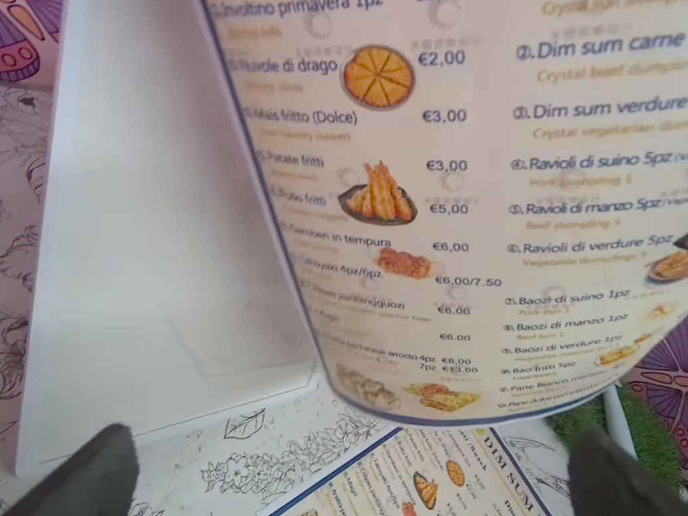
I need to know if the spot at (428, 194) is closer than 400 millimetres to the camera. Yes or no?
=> yes
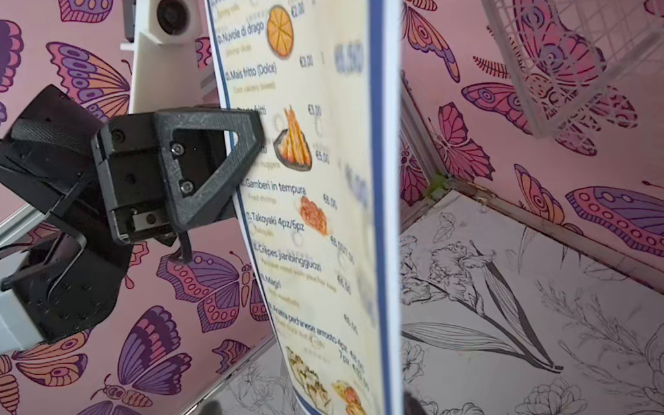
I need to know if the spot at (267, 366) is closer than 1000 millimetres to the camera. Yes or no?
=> yes
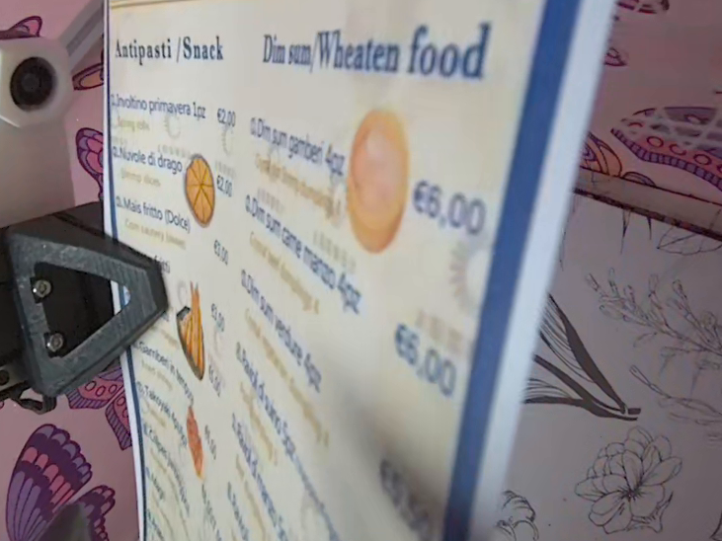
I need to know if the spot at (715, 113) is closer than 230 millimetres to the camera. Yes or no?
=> no
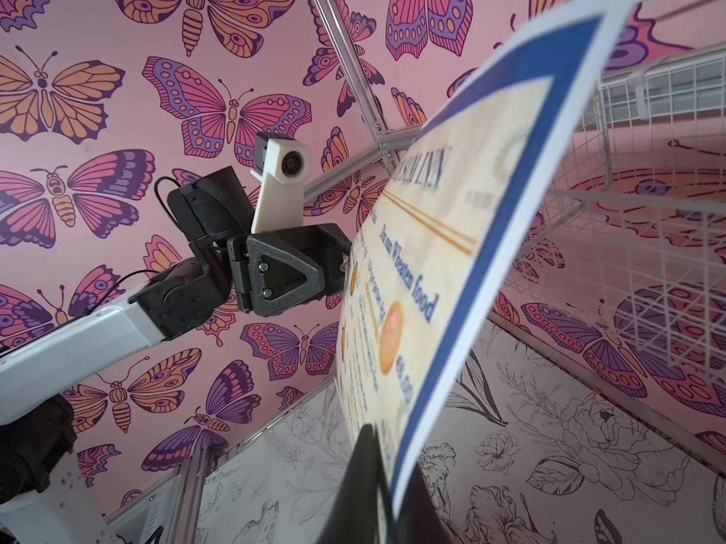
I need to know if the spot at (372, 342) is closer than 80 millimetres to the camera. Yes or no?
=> no
